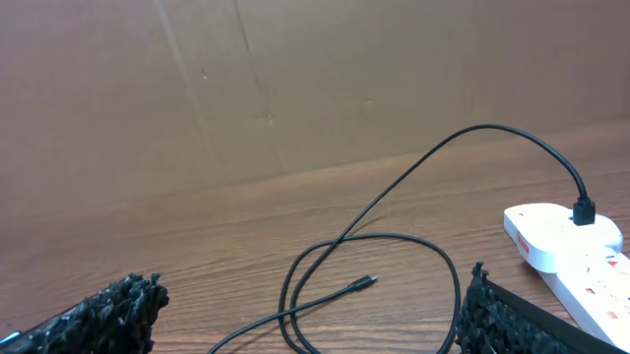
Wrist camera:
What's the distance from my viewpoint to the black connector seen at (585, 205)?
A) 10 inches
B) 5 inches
A

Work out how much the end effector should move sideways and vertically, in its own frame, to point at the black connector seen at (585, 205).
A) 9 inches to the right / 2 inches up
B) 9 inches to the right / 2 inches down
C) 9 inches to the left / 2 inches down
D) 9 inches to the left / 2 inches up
B

